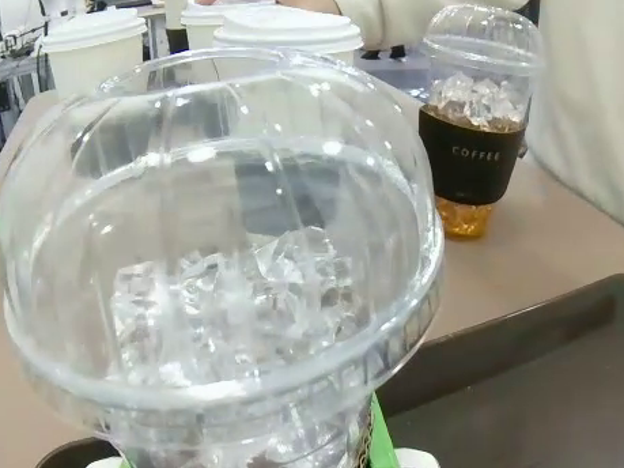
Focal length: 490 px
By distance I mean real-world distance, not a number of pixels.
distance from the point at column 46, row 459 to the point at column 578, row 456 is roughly 25.1 cm
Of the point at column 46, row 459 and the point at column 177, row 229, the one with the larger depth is the point at column 46, row 459.
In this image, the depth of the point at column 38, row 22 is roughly 213.4 cm.
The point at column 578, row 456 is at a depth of 20.5 cm.
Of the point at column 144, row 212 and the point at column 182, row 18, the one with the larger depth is the point at column 182, row 18.
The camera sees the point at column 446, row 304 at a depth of 31.1 cm.
